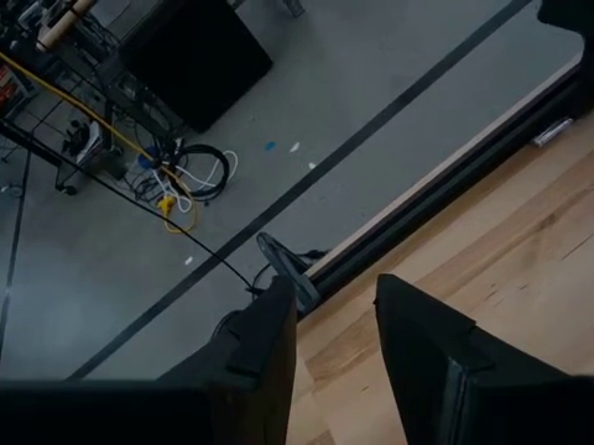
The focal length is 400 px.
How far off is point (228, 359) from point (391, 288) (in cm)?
4.6

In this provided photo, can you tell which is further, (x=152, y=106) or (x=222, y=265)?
(x=152, y=106)

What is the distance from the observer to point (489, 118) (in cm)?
139.1

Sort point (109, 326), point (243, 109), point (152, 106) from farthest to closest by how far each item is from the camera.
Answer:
point (152, 106)
point (243, 109)
point (109, 326)

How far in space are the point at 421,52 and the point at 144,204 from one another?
1.73m

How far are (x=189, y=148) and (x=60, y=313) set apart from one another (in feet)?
4.14

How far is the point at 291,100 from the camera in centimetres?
208.6

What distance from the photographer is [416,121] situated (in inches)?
61.48

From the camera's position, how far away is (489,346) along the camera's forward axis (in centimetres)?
6.6

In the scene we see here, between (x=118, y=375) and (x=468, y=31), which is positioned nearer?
(x=468, y=31)

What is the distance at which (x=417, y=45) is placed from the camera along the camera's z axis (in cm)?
176.9

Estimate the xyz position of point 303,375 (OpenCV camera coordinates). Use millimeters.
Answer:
(6, 134, 349)

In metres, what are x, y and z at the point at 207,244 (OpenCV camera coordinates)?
(-0.428, 0.103, 1.907)

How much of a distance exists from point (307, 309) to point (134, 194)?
2441 mm

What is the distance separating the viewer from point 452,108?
1500 millimetres

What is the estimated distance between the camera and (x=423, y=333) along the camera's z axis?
7.2cm

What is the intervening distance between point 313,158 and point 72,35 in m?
1.62

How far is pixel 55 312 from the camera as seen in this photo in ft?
7.87

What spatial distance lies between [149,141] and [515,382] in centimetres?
271.5

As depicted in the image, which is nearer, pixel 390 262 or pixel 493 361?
pixel 493 361

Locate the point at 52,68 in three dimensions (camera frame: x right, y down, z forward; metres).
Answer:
(-1.532, -0.966, 2.476)

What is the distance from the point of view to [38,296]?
2595mm

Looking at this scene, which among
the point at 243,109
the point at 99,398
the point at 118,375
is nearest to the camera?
the point at 99,398
